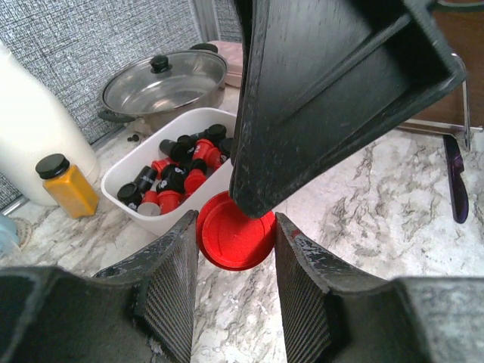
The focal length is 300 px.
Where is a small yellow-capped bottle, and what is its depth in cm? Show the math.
Location: (64, 181)
Endpoints: (44, 158), (92, 215)
Span in pixels = √((92 − 44)² + (215 − 158)²) = 75 px
Physical span ≈ 11.1 cm
Distance = focal length × physical span ÷ span in pixels = 300 × 11.1 ÷ 75 = 44.4 cm
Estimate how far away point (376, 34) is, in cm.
8.6
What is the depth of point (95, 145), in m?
0.639
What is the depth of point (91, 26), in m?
0.599
